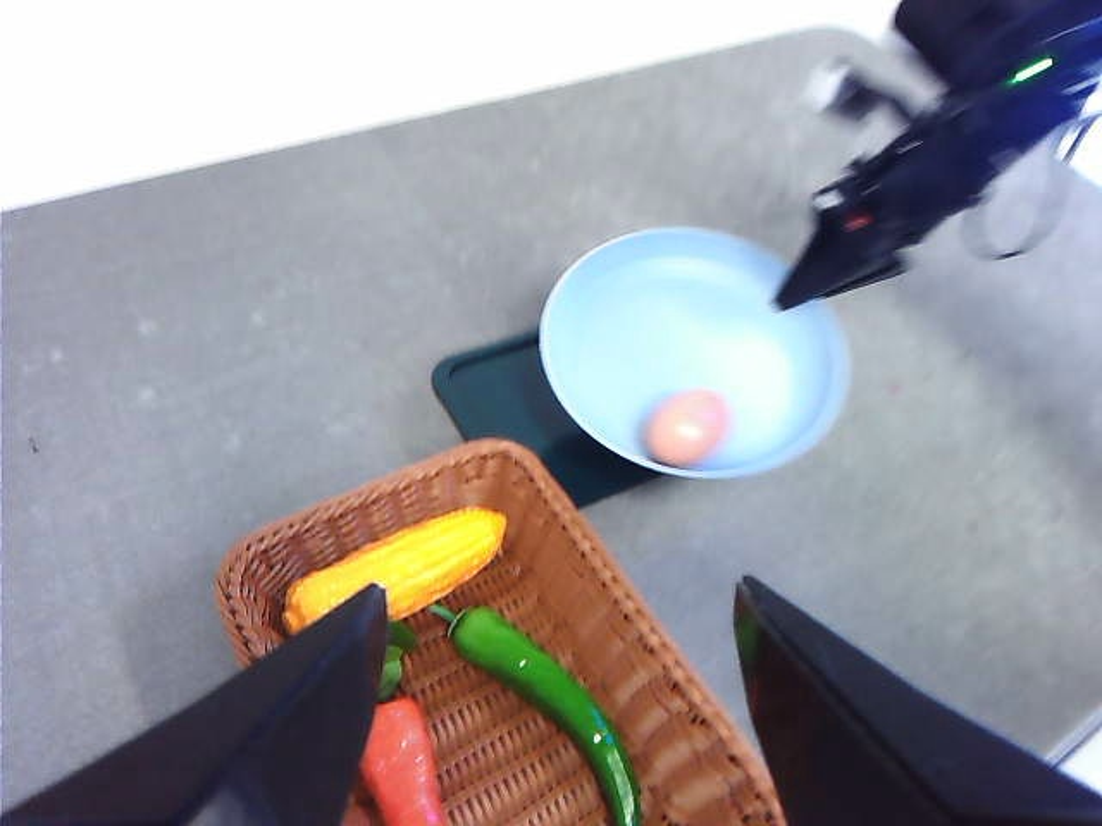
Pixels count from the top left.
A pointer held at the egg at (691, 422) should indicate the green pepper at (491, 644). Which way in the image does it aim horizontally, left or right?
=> left
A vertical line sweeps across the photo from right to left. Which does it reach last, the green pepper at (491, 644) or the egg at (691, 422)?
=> the green pepper
